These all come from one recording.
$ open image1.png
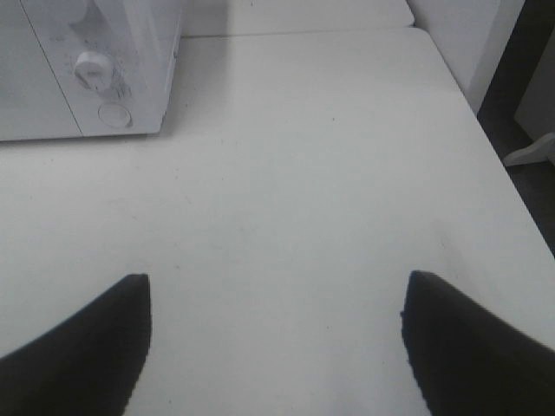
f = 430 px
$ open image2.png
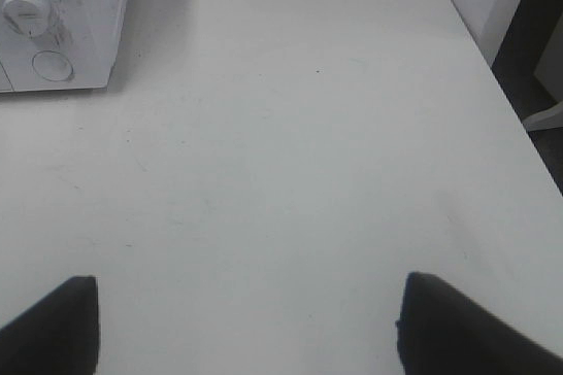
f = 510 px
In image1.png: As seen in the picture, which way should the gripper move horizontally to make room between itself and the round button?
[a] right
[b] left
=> [a]
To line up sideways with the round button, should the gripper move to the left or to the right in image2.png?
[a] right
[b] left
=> [b]
